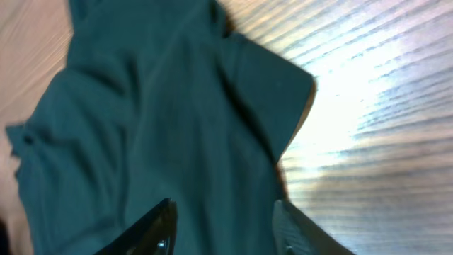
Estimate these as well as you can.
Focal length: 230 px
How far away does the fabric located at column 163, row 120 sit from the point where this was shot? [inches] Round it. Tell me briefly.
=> Maybe 9 inches.
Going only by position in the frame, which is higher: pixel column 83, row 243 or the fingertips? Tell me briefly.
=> In the frame, the fingertips appear higher than pixel column 83, row 243.
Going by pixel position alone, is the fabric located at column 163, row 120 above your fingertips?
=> Yes.
